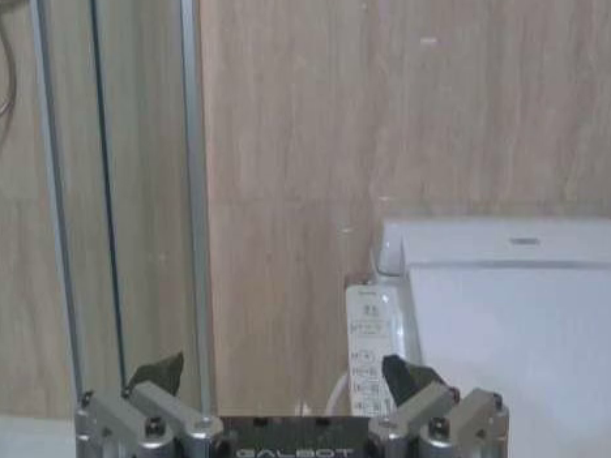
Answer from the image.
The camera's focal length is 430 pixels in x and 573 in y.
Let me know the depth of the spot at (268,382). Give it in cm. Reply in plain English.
The range from the camera to the spot at (268,382) is 102.3 centimetres.
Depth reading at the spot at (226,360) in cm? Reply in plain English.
The spot at (226,360) has a depth from the camera of 102.5 centimetres.
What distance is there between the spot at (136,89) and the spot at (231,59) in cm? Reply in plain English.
Taking depth into account, the spot at (136,89) and the spot at (231,59) are 21.5 centimetres apart.
